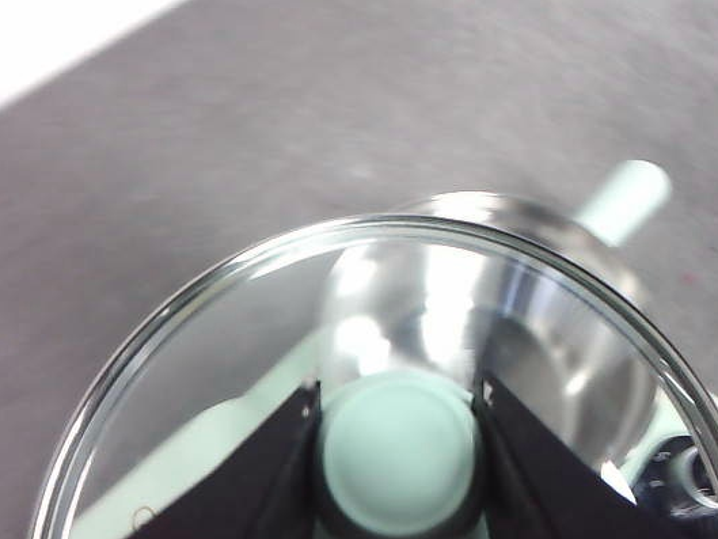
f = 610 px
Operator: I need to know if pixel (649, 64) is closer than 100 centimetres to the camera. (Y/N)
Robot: Y.
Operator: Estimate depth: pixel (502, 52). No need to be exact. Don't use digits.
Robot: Fifty-eight centimetres.
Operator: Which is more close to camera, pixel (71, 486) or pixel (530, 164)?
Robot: Pixel (71, 486).
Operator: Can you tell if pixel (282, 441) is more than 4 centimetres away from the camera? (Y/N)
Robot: Y.
